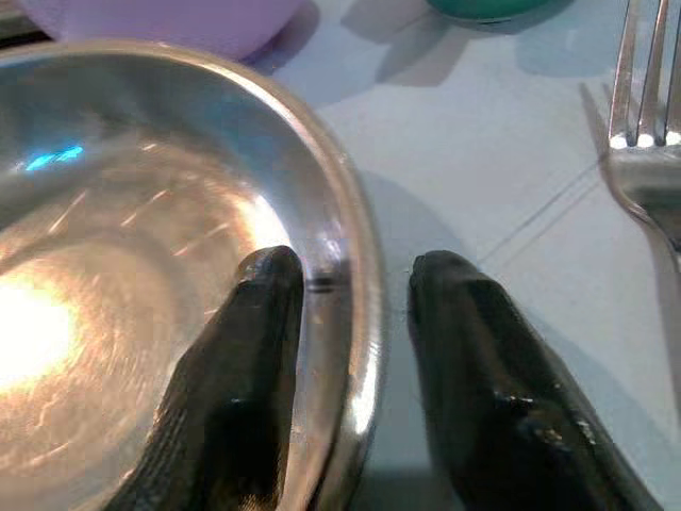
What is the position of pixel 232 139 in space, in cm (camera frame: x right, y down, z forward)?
(-3.3, -3.4, 13.2)

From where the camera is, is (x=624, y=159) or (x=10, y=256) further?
(x=10, y=256)

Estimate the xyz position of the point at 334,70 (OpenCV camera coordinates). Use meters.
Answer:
(-0.003, -0.071, 0.171)

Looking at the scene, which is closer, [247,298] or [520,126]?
[247,298]

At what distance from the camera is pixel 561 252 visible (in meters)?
0.110

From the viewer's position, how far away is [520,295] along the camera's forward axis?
10.6 centimetres

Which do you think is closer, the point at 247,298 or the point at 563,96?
the point at 247,298

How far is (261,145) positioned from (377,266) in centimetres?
5.5

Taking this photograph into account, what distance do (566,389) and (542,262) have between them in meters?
0.055

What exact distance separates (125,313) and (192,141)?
58mm

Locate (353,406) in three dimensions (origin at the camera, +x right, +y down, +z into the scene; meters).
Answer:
(0.002, 0.028, 0.077)

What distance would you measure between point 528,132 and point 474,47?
49 millimetres

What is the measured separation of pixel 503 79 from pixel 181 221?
117 millimetres

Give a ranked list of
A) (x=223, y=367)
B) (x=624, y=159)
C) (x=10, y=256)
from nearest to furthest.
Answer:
(x=223, y=367) < (x=624, y=159) < (x=10, y=256)

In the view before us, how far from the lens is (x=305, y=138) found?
4.73 inches

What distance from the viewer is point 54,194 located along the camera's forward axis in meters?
0.146

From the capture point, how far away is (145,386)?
0.109m

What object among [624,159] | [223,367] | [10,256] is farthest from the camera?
[10,256]

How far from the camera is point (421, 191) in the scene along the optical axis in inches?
5.03

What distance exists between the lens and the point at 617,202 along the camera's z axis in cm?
11.3

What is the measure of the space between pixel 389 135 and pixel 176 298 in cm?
8.4

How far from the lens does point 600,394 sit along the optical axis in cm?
9.0

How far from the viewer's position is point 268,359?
66 mm
